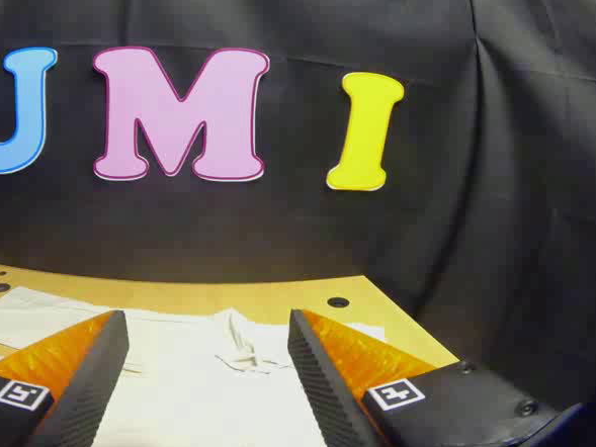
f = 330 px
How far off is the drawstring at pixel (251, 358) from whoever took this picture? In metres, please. 0.542 metres.
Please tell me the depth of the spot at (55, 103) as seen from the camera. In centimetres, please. 45.8 centimetres.
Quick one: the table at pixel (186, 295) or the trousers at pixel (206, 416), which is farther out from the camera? The table.
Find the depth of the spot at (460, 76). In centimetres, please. 75.8 centimetres.
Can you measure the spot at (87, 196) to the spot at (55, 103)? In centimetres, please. 24.1 centimetres.
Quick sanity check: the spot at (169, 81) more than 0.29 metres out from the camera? Yes.
